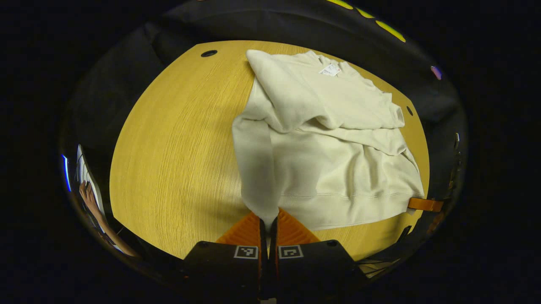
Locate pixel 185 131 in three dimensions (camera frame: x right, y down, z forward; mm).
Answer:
(-133, -44, 181)

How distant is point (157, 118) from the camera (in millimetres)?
178

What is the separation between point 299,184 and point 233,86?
0.705ft

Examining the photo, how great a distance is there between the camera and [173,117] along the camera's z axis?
7.20 inches

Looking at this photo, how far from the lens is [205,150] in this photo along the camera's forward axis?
179mm

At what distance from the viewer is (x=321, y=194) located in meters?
0.173

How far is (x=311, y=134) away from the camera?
19.3 cm

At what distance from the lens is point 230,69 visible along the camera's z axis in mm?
221

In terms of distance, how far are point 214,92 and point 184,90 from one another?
0.074m

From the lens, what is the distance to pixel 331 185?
0.179 meters

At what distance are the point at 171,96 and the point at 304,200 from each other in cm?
31.7

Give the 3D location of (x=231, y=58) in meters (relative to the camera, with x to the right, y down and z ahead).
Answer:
(-0.091, -0.266, 0.232)

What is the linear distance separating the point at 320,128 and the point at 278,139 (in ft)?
0.233

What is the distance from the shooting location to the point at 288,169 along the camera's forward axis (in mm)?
167

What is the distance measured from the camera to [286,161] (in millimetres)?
169

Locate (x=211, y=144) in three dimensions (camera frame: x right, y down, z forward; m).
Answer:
(-0.085, -0.019, 0.182)

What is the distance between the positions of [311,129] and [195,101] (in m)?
0.204
